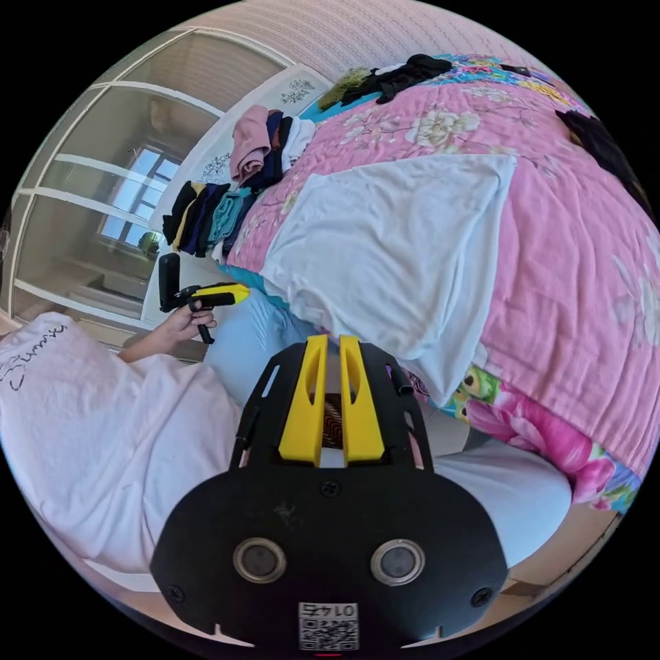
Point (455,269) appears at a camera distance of 149 millimeters.
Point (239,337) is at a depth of 385 millimeters.
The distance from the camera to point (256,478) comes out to 45 millimeters.
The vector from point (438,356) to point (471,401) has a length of 62 millimeters.
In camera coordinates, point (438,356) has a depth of 162 millimeters.
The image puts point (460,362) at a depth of 145 millimeters.
